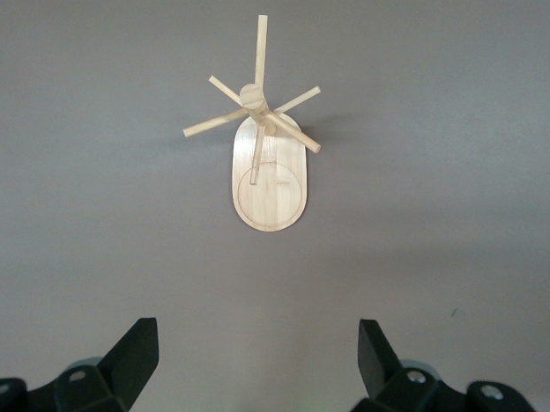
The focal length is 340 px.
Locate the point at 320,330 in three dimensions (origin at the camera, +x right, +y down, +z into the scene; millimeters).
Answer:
(89, 245, 666)

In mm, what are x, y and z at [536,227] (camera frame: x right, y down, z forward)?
(491, 41, 628)

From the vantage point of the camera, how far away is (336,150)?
2.060ft

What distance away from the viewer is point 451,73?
0.606 meters

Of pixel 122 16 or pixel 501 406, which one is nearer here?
pixel 501 406

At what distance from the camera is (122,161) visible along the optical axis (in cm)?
64.5

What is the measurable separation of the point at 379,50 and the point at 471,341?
0.580 metres

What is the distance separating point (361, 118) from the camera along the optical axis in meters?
0.620

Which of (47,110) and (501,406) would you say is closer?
(501,406)

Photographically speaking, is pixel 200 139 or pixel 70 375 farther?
pixel 200 139

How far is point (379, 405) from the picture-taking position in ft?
0.277

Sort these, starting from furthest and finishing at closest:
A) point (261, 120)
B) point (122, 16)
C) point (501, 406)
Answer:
point (122, 16), point (261, 120), point (501, 406)

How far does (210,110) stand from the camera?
629mm

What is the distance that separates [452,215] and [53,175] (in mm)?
760

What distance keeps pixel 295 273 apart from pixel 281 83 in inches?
13.97

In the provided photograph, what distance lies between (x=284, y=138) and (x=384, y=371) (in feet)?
1.763

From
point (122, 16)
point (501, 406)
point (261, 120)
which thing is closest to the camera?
point (501, 406)

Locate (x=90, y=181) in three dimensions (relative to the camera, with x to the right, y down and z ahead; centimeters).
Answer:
(-35.2, -4.6, 65.2)

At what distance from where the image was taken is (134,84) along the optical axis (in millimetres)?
629

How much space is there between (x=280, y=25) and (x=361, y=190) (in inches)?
13.04

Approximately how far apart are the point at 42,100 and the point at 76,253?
0.962 feet

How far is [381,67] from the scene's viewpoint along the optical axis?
1.999ft

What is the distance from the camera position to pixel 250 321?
67.0 centimetres
